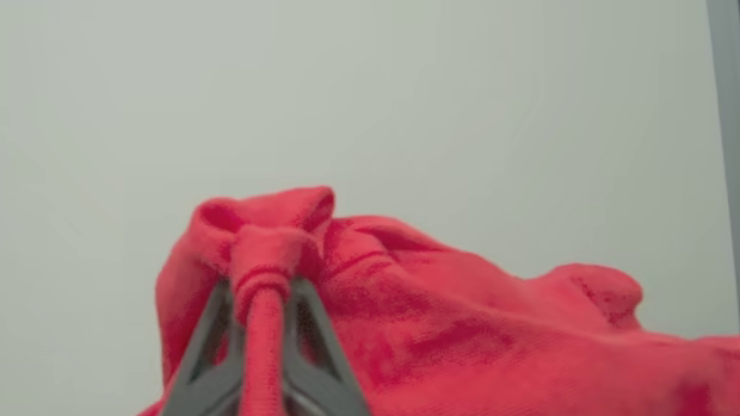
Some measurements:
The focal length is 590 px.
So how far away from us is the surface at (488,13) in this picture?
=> Roughly 59.5 cm from the viewpoint.
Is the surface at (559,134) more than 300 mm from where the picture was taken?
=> yes
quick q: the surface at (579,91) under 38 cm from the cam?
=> no
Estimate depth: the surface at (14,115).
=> Approximately 59.6 cm.
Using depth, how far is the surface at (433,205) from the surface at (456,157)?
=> Roughly 5.4 cm.
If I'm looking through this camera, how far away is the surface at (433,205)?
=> Close to 63.3 cm.
